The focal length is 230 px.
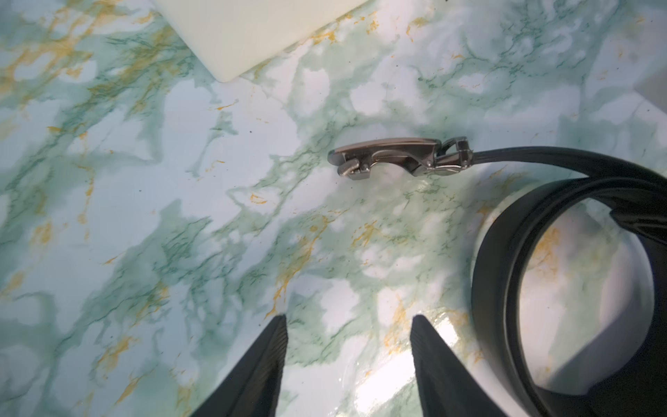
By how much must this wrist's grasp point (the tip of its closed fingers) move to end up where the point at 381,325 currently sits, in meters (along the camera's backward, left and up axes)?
(-0.065, -0.026, -0.032)

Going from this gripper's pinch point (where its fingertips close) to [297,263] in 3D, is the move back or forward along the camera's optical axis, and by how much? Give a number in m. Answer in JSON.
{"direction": "forward", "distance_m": 0.069}

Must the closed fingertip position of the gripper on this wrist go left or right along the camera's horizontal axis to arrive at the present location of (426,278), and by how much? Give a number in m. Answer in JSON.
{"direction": "right", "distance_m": 0.059}

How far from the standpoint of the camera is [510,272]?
0.132 m

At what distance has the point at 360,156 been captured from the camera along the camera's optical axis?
160 millimetres

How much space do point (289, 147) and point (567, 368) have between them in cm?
24.4

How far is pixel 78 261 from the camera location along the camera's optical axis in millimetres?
158

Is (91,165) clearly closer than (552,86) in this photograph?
Yes

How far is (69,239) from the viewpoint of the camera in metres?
0.160

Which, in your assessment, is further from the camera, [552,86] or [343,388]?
[552,86]

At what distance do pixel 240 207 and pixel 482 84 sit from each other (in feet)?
0.679

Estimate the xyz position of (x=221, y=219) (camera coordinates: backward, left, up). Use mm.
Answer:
(-166, 86, -15)

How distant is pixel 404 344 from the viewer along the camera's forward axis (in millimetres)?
159

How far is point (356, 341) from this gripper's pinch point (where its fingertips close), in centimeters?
7.6

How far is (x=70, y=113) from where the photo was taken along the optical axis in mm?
171

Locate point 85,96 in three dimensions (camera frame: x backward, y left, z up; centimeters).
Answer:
(-17.3, 19.3, 7.0)

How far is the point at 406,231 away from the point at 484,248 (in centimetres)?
5.4

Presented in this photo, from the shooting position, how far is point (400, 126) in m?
0.180

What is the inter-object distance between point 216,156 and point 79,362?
151mm

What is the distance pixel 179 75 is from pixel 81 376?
201mm

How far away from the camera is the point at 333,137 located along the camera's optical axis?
17.7cm

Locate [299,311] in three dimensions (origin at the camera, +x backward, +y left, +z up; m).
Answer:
(-0.160, 0.030, -0.073)

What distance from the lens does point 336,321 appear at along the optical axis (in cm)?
15.9

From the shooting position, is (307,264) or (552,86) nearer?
(307,264)

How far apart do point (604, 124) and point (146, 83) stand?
0.361 meters
